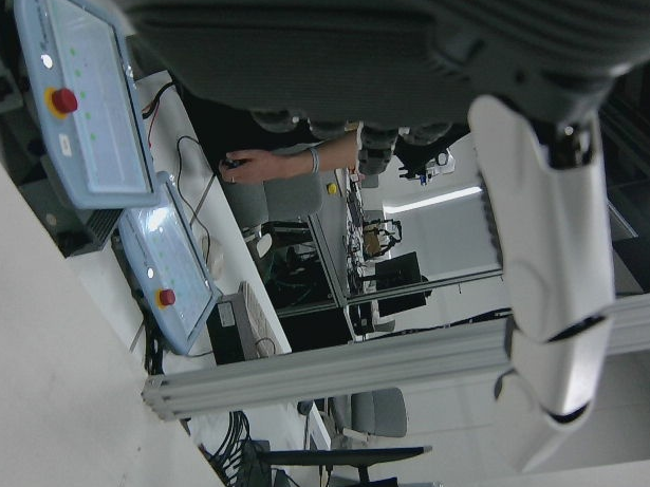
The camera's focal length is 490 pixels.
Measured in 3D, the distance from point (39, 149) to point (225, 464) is 66.0 centimeters.
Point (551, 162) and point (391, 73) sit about 3.0 centimeters from each other.
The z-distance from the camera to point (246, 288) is 126.7 centimeters.
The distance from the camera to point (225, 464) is 95.4 centimeters.
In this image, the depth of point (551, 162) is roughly 7.6 centimeters.
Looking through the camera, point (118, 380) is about 62.3 centimeters away.
